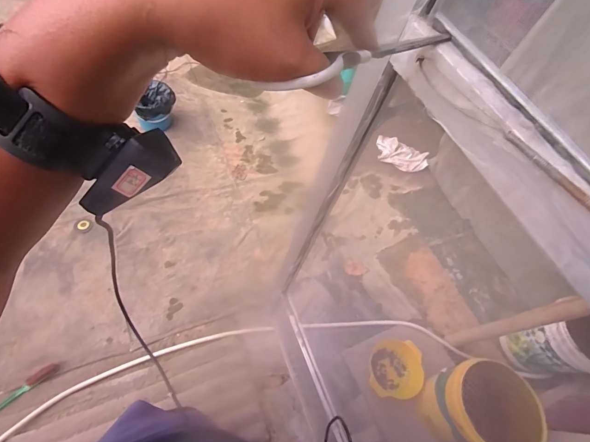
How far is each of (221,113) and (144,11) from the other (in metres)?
2.23

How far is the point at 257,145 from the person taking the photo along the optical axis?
2.12m

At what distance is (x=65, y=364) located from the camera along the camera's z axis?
1292mm

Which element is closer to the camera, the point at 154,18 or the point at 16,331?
the point at 154,18

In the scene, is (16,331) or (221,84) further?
(221,84)

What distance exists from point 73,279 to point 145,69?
67.69 inches

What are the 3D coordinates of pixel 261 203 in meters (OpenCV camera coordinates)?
(-0.209, -0.110, 1.903)

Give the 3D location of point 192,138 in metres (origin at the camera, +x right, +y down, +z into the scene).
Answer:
(-0.694, -0.558, 2.051)

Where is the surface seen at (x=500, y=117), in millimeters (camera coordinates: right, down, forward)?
(137, -69, 216)

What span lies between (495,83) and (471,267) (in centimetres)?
167.4

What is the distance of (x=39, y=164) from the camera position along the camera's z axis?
0.526 feet

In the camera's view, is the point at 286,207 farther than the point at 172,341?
Yes

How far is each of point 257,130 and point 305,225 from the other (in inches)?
32.11

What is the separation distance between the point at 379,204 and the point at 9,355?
6.376 ft

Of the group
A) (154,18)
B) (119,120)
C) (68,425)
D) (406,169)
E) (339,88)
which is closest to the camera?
(154,18)

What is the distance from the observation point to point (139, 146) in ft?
0.59

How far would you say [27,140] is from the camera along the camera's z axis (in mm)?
151

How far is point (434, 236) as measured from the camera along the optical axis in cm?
180.4

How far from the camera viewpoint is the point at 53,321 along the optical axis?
4.680 ft

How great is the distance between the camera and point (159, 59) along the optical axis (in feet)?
0.53

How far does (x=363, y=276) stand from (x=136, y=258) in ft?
4.01

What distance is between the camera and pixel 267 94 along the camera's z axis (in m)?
2.28

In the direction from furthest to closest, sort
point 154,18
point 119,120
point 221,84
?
point 221,84 > point 119,120 > point 154,18
